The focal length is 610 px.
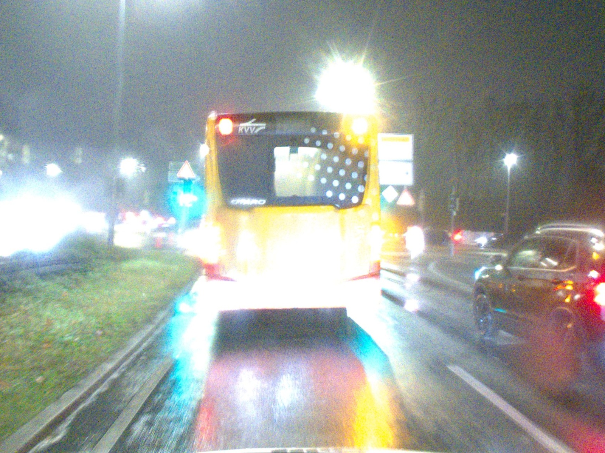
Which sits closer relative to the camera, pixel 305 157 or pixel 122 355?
pixel 122 355

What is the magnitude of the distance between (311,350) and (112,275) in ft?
25.4

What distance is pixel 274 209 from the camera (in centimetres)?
809

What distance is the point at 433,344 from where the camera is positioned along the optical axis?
7941 mm

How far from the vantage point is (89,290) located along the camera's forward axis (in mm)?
11256

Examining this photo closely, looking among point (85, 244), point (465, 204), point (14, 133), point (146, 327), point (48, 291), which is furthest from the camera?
point (14, 133)

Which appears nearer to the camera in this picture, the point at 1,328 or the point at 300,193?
the point at 1,328

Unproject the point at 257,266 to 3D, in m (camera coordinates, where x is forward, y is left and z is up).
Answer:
(8.07, 0.60, -0.51)

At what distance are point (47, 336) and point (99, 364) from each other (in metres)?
1.31

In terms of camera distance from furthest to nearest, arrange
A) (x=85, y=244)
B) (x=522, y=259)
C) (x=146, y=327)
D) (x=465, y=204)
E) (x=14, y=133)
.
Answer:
(x=14, y=133) > (x=465, y=204) > (x=85, y=244) > (x=146, y=327) > (x=522, y=259)

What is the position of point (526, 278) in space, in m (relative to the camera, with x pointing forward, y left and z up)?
(6.30, -2.29, -0.50)

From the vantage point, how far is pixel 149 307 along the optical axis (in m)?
10.5

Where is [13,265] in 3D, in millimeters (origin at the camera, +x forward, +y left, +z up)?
(9106, 4356, -564)

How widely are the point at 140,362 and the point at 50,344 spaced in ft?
3.53

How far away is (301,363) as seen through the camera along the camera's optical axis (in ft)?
26.5

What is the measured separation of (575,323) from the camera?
6.27 metres

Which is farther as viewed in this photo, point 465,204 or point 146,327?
point 465,204

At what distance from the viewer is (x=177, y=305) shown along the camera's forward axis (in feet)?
36.3

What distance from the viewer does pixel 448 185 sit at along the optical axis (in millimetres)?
30569

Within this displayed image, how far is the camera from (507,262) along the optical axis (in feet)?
25.6

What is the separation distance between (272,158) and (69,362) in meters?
3.50

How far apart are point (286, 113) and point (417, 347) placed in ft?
11.0

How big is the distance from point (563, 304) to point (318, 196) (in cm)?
342
